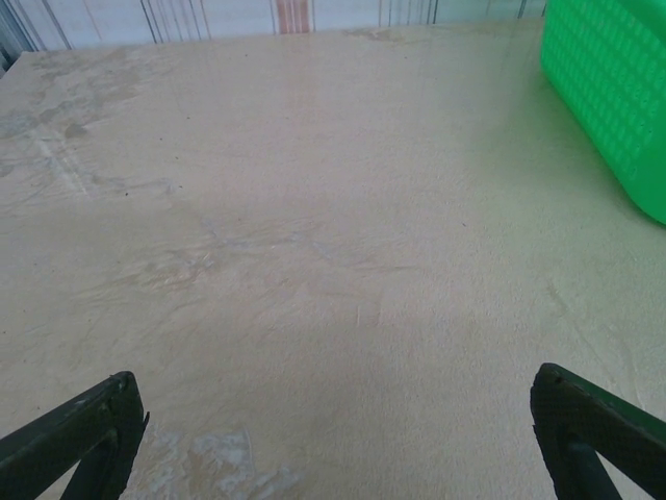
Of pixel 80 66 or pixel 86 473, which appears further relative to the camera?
pixel 80 66

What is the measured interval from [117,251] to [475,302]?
18.4 cm

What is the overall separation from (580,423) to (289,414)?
0.356ft

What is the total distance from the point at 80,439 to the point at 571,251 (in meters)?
0.214

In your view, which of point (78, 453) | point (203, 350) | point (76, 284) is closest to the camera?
point (78, 453)

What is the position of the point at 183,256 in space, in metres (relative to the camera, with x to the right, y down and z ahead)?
(-0.076, 0.005, 0.211)

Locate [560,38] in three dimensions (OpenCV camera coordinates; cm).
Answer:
(15.4, -13.9, 26.7)

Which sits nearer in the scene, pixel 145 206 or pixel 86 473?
pixel 86 473

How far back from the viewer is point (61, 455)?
7.1 centimetres

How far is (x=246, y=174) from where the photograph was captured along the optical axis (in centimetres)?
25.0

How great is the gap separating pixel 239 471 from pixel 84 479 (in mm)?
76

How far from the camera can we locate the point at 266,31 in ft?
1.329

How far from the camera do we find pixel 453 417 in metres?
0.156

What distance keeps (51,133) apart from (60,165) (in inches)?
1.66

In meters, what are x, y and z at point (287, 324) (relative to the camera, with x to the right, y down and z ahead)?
(-0.019, 0.035, 0.184)

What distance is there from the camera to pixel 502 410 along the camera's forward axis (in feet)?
0.513

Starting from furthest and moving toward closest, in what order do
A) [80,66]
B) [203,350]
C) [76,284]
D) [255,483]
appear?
1. [80,66]
2. [76,284]
3. [203,350]
4. [255,483]

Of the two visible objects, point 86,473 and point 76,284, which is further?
point 76,284

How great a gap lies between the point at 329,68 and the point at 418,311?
230 millimetres

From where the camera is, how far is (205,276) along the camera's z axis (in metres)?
0.203

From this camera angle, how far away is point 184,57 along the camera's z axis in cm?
35.2

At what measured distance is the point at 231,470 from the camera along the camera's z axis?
0.147m

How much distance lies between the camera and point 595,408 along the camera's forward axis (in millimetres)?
73
